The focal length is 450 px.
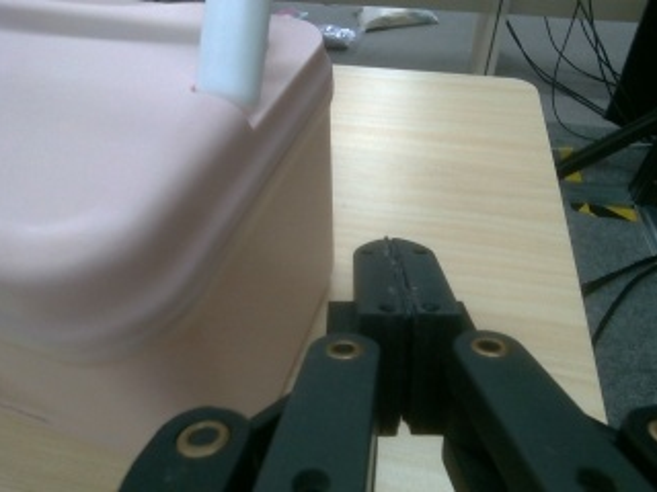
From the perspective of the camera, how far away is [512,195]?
32.5 centimetres

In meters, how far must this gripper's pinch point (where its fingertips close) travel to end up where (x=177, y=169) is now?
0.063

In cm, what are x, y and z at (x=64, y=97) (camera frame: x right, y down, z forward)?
(-8.7, -4.9, 15.1)

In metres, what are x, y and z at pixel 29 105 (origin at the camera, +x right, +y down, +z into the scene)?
(-0.096, -0.045, 0.147)

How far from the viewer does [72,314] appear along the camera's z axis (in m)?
0.110

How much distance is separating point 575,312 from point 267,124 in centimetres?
20.7

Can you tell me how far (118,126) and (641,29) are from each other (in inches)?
52.20

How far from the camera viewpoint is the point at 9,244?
10.7cm

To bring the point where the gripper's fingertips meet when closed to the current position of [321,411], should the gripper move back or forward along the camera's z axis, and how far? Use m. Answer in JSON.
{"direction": "back", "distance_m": 0.055}

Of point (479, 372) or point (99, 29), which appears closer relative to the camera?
point (479, 372)

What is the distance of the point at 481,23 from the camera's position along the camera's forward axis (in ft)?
5.271

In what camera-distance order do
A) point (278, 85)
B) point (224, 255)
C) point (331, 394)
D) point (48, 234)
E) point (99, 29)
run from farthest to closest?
1. point (99, 29)
2. point (278, 85)
3. point (224, 255)
4. point (48, 234)
5. point (331, 394)

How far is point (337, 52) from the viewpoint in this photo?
1.957m

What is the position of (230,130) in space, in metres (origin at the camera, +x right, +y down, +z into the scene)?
(-0.030, -0.036, 0.140)

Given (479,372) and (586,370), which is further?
(586,370)

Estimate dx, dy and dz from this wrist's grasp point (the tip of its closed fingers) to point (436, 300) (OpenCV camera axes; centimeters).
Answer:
(0.6, 0.3, -3.2)

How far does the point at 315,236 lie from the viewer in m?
0.227

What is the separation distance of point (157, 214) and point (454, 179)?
26.9cm

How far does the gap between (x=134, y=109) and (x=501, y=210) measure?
0.829 ft

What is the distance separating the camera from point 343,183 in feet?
1.126

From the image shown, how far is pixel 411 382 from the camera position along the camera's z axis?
7.7cm

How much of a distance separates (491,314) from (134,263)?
0.204 meters

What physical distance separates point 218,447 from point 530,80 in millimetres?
1921

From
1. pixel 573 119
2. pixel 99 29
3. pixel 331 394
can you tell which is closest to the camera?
pixel 331 394

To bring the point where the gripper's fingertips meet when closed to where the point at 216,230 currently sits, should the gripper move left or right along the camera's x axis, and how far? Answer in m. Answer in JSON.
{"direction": "left", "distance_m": 0.046}

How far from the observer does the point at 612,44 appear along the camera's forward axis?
1686 millimetres

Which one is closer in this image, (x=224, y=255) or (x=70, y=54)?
(x=224, y=255)
